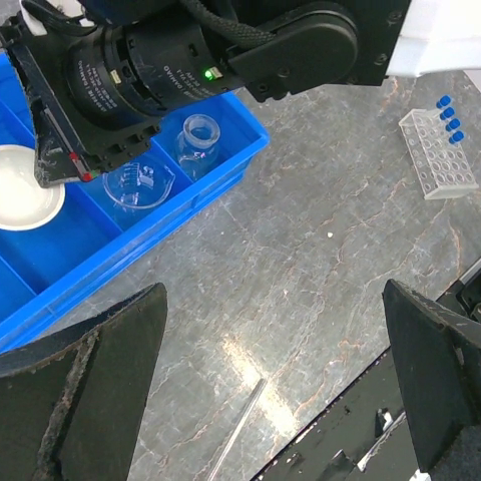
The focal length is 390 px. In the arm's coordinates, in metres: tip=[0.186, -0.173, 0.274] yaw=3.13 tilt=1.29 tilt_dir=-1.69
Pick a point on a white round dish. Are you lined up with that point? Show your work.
White round dish: pixel (3, 194)
Where the gripper would land, going straight down: (183, 360)
Error right in the image ≈ -0.158 m
Error up in the image ≈ 0.111 m
Image right, in the arm's axes = (cos(yaw), sin(yaw)) = (cos(3.13), sin(3.13)) = (-1.000, 0.012)
Image up, in the arm's axes = (-sin(yaw), cos(yaw)) = (-0.012, -1.000)
Move = error right × image right + error up × image up = -0.158 × (-1.000, 0.012) + 0.111 × (-0.012, -1.000) = (0.157, -0.113) m
Goal = tip + move = (0.186, -0.173) + (0.157, -0.113) = (0.343, -0.286) m
Distance to move = √(0.157² + (-0.113)²) = 0.193 m
Lined up (within 0.02 m)? 0.193 ≥ 0.02, so no
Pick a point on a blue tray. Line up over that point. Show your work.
Blue tray: pixel (76, 246)
Where the gripper would land, going straight down: (183, 360)
Error right in the image ≈ -0.112 m
Error up in the image ≈ 0.102 m
Image right, in the arm's axes = (cos(yaw), sin(yaw)) = (cos(3.13), sin(3.13)) = (-1.000, 0.012)
Image up, in the arm's axes = (-sin(yaw), cos(yaw)) = (-0.012, -1.000)
Move = error right × image right + error up × image up = -0.112 × (-1.000, 0.012) + 0.102 × (-0.012, -1.000) = (0.111, -0.103) m
Goal = tip + move = (0.186, -0.173) + (0.111, -0.103) = (0.297, -0.276) m
Distance to move = √(0.111² + (-0.103)²) = 0.151 m
Already lined up (within 0.02 m)? 0.151 ≥ 0.02, so no
